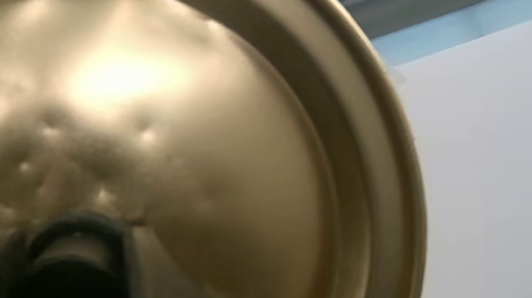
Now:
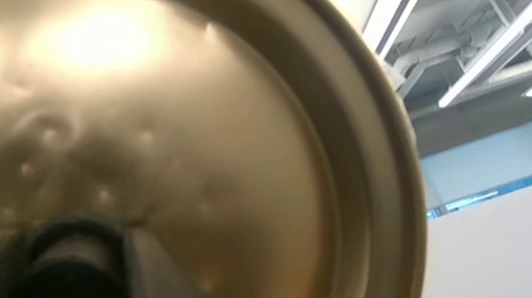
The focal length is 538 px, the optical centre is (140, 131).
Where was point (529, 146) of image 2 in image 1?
[468, 29]
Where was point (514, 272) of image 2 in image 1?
[454, 124]
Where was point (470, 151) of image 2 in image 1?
[414, 34]
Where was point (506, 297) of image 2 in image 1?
[443, 148]
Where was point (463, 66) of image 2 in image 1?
out of view
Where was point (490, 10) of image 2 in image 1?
out of view
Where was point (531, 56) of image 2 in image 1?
out of view
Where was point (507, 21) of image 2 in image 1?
out of view
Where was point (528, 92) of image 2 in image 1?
out of view
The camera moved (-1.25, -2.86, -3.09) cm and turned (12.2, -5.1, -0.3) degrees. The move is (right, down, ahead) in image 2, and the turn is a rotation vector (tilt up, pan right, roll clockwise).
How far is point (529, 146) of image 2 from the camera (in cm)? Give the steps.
Match in image 1: (468, 29)
Lens distortion: too large to triangulate
Depth ≈ 395.6 cm
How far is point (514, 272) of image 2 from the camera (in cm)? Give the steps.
Match in image 1: (454, 124)
Lens distortion: too large to triangulate
Depth ≈ 40.1 cm
